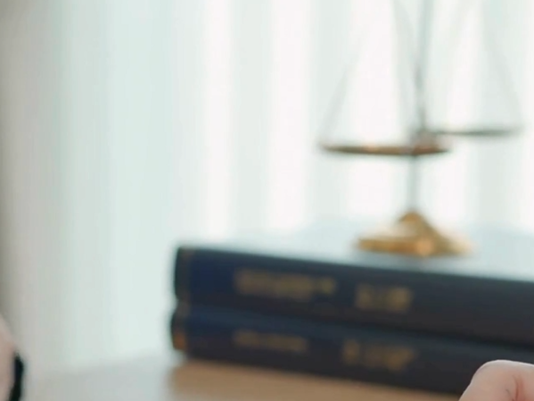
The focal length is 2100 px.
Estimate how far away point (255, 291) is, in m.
1.17
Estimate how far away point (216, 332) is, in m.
1.18
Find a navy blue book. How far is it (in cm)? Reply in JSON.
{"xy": [474, 286], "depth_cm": 108.4}
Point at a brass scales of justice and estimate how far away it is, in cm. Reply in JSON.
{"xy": [420, 93], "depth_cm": 122.3}
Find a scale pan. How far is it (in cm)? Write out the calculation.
Location: (389, 148)
Edge pixels: (323, 148), (448, 148)
Apparent span = 448 − 323 = 125 px
Real span ≈ 7.1 cm
Depth = focal length × real span / apparent span = 2100 × 7.1 / 125 = 119.3 cm
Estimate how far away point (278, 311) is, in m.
1.16
